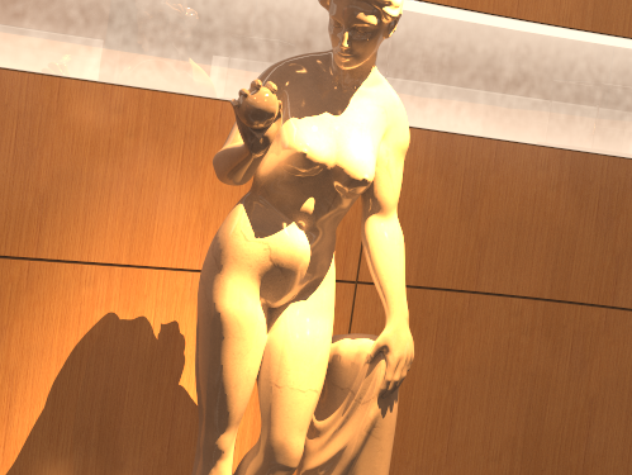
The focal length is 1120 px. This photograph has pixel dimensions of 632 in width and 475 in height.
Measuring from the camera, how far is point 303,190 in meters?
2.76

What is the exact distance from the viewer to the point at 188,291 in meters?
3.35

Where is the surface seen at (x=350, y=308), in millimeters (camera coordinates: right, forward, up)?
(107, 3635, -224)

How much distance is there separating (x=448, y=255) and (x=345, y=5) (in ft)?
4.38

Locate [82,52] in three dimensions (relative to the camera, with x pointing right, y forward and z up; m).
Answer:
(-0.65, 3.07, 0.52)

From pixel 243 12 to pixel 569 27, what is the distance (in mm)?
1179

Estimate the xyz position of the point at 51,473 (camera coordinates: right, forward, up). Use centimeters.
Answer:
(-76, 323, -67)

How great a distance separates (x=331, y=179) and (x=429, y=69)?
1023 mm

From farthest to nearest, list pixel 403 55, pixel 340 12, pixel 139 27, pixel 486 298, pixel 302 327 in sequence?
pixel 486 298, pixel 403 55, pixel 139 27, pixel 302 327, pixel 340 12

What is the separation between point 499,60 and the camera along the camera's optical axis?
3736mm

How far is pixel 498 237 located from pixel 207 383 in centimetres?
139

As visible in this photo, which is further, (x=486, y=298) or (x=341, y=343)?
(x=486, y=298)

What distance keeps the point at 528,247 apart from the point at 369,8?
149 centimetres

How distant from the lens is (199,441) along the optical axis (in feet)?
9.50

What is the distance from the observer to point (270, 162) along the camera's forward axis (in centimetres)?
275

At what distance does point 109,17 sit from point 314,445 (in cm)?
129

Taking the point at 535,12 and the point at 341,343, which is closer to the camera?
the point at 341,343

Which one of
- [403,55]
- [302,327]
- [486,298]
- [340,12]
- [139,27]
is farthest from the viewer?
[486,298]

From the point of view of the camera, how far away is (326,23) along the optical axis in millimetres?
3431

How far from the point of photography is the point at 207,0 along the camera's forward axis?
323 cm

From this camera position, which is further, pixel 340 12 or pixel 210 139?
pixel 210 139

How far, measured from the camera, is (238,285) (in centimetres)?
276

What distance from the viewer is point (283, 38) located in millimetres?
3367
